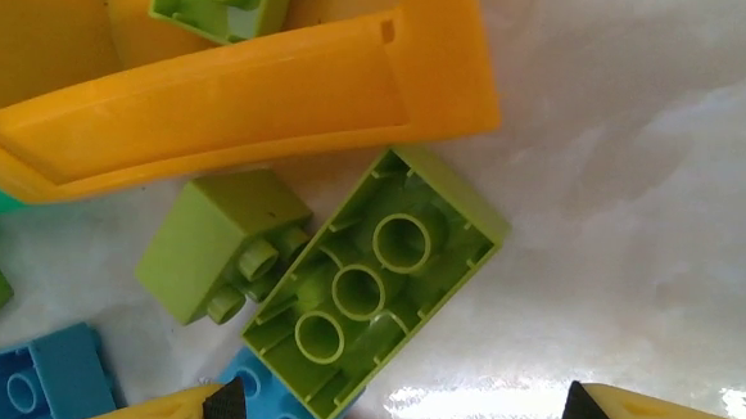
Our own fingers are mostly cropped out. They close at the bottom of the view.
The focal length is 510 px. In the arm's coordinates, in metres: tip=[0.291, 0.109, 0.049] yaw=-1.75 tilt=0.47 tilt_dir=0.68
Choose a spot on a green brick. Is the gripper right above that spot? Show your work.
Green brick: pixel (415, 231)
Going straight down, the gripper lands at: (458, 331)
Offset right in the image ≈ -0.007 m
Offset up in the image ≈ 0.028 m
Image right, in the arm's axes = (cos(yaw), sin(yaw)) = (cos(-1.75), sin(-1.75)) = (-0.178, -0.984)
Image up, in the arm's axes = (-sin(yaw), cos(yaw)) = (0.984, -0.178)
Move = offset right · image right + offset up · image up = -0.007 · (-0.178, -0.984) + 0.028 · (0.984, -0.178) = (0.029, 0.002) m
Target = tip + move = (0.291, 0.109) + (0.029, 0.002) = (0.320, 0.111) m
Length of the move = √(0.029² + 0.002²) = 0.029 m
Lined up (within 0.02 m)? 0.029 ≥ 0.02, so no
